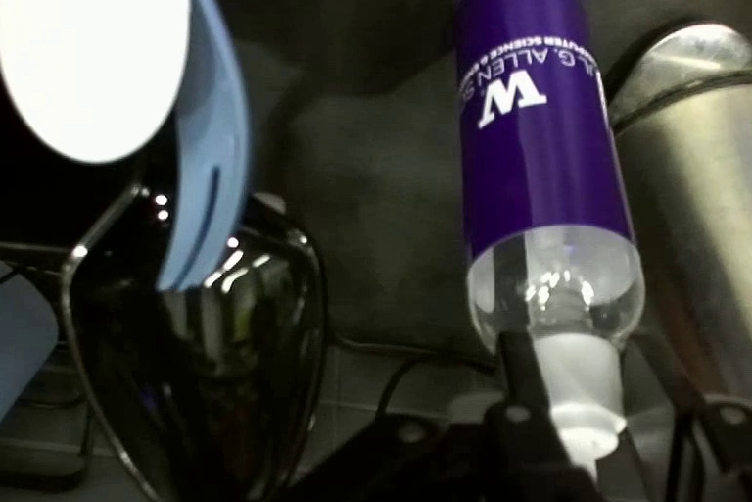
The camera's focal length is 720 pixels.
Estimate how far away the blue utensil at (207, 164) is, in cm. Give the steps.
Actual size ≈ 5.2 cm
Opposite edges: (200, 283), (218, 6)
Apparent size = √((218 - 200)² + (283 - 6)²) = 278 px
Distance = focal length · actual size / apparent size = 720 · 5.2 / 278 = 13.5 cm
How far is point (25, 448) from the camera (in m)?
0.37
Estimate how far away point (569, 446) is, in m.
0.16
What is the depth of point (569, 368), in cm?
16.3
